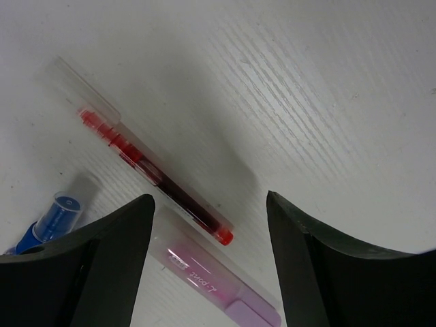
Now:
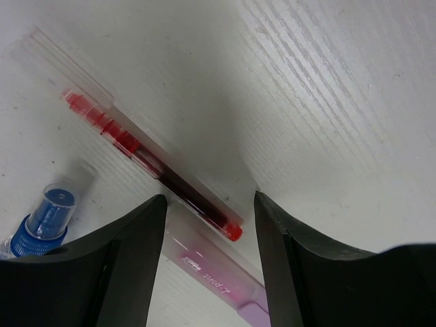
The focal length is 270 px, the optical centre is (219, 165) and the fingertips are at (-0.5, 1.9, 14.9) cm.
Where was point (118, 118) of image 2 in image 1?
[124, 132]
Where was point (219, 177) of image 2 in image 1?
[211, 186]
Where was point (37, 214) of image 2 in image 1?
[45, 219]
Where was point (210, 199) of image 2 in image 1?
[204, 206]
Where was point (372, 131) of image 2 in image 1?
[340, 143]
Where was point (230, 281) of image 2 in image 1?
[217, 280]
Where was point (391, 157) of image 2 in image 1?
[357, 165]
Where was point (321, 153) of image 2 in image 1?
[298, 162]
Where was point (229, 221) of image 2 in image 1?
[221, 226]
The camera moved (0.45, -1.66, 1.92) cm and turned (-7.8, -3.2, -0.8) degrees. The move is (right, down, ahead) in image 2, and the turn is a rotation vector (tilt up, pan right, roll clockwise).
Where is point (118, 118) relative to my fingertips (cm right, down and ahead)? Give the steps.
Match in image 1: (124, 132)
Lens distortion: small
Without the rotation = (124, 132) rotated by (7.8, 3.2, 0.8) degrees = (139, 94)
Parallax in y = 94 - 118 = -24 px
Pixels from centre = 94 - 165 = -71 px
Depth = (focal length · move down - pixels from centre · move ahead) / parallax = (270 · (-1.66) - (-71) · 1.92) / (-24) = (-448.2 - (-136.32)) / (-24) = -311.88 / (-24) = 13.0 cm
Right of the camera = (x - centre x) · depth / focal length = (118 - 219) · 13.0 / 270 = -4.9 cm
Down from the camera = (y - centre y) · depth / focal length = (118 - 165) · 13.0 / 270 = -2.3 cm
From the fingertips = (right, down, depth) - fingertips = (-4.9, -2.3, 13.0) - (-0.5, 1.9, 14.9) = (-4.4, -4.2, -1.9) cm
Between the fingers? no
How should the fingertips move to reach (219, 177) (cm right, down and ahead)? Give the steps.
Match in image 1: (211, 186)
Lens distortion: small
Without the rotation = (211, 186) rotated by (7.8, 3.2, 0.8) degrees = (226, 149)
Parallax in y = 149 - 177 = -28 px
Pixels from centre = 149 - 165 = -16 px
Depth = (focal length · move down - pixels from centre · move ahead) / parallax = (270 · (-1.66) - (-16) · 1.92) / (-28) = (-448.2 - (-30.72)) / (-28) = -417.48 / (-28) = 14.9 cm
Right of the camera = (x - centre x) · depth / focal length = (219 - 219) · 14.9 / 270 = 0.0 cm
Down from the camera = (y - centre y) · depth / focal length = (177 - 165) · 14.9 / 270 = 0.7 cm
From the fingertips = (right, down, depth) - fingertips = (0.0, 0.7, 14.9) - (-0.5, 1.9, 14.9) = (0.5, -1.2, 0.0) cm
Between the fingers? maybe
